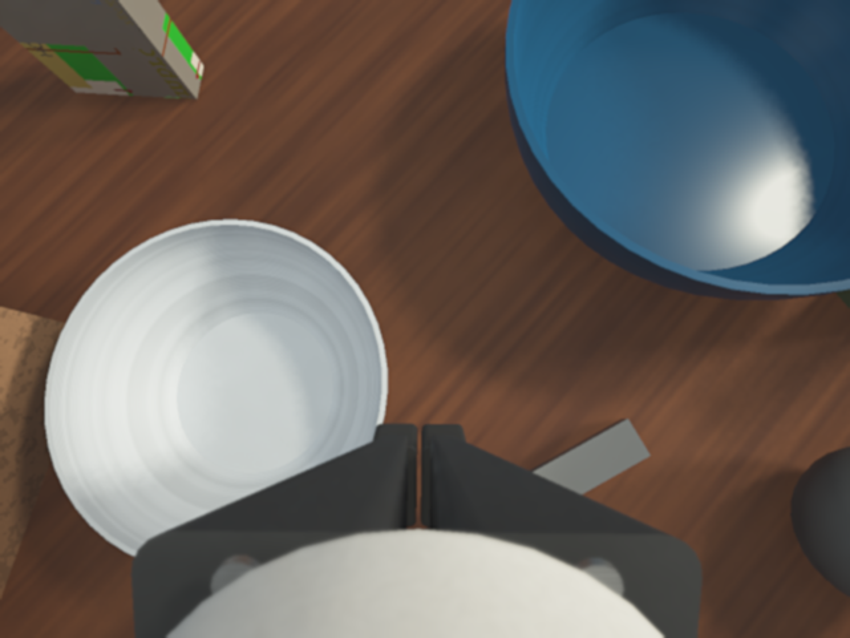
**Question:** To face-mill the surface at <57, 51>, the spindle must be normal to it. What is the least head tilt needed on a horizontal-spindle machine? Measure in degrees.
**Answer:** 0°

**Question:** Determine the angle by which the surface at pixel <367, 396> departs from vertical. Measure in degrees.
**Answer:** 34°

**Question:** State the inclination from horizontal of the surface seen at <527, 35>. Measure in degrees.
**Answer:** 72°

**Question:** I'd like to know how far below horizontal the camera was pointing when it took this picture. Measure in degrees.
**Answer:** 79°

